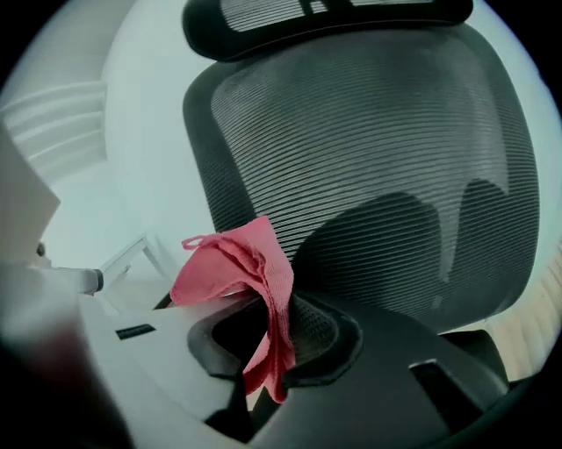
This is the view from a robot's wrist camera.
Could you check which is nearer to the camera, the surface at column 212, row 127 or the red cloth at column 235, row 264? red cloth at column 235, row 264
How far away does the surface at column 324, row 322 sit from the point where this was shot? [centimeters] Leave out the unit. 6.0
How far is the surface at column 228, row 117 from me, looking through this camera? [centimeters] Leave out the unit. 13.7
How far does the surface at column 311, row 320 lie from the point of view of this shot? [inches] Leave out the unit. 2.8
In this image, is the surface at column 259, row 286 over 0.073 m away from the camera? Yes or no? Yes.
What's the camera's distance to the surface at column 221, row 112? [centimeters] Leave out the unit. 14.0
